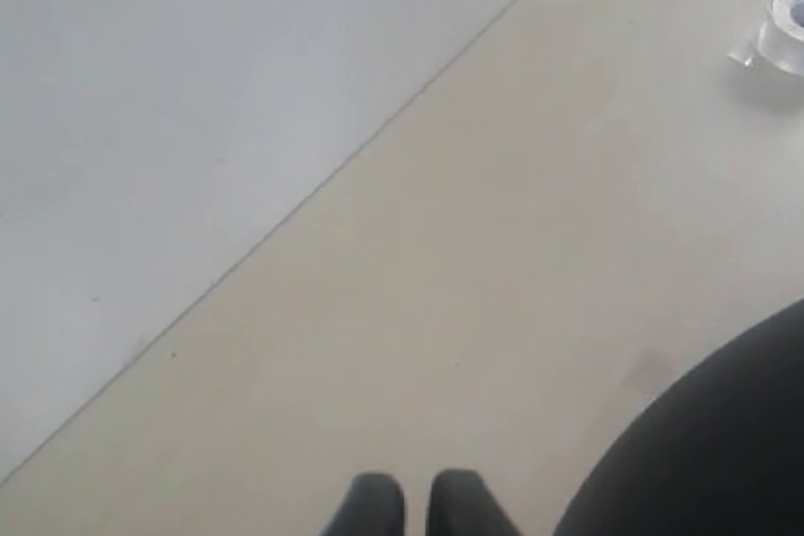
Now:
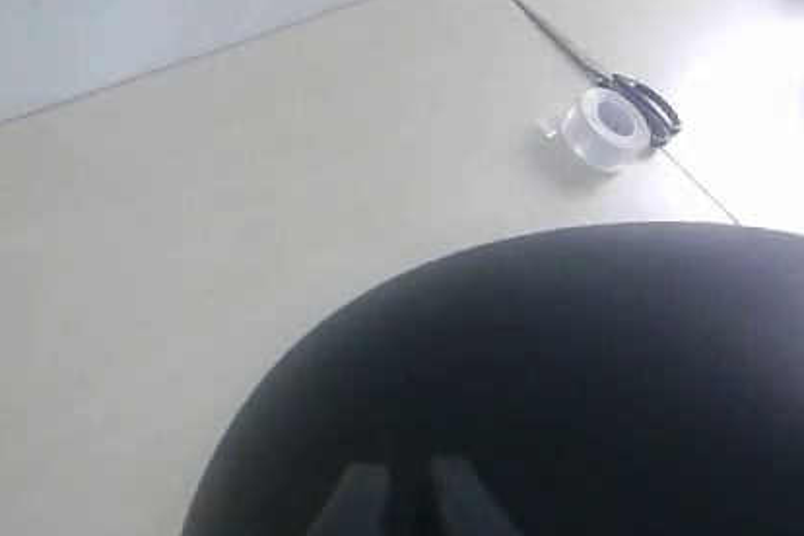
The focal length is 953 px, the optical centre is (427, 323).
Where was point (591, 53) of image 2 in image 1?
out of view
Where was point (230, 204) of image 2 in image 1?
[448, 269]
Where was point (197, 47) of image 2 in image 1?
[369, 127]
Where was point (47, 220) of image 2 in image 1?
[294, 347]
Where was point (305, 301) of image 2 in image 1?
[552, 340]
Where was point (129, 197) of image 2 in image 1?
[356, 297]
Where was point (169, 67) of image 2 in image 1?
[351, 155]
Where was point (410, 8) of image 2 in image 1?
out of view
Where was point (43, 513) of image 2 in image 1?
out of view
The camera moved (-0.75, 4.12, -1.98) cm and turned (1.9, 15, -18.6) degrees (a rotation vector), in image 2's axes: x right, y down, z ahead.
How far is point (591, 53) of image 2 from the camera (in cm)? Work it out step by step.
Same point in image 1: out of view, so can't triangulate
Estimated depth ≈ 89.5 cm
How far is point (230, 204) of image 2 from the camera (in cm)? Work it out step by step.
Same point in image 1: (448, 269)
Lens distortion: small
Corrected for the turn = (448, 269) rotated by (-1.9, -15, 18.6) degrees = (210, 268)
Disparity in y = 268 - 204 = 64 px
Pixels from centre = 268 - 323 = -55 px
Depth = (focal length · move down - pixels from centre · move ahead) / disparity = (953 · 4.12 - (-55) · (-1.98)) / 64 = (3926.36 - 108.9) / 64 = 3817.46 / 64 = 59.6 cm
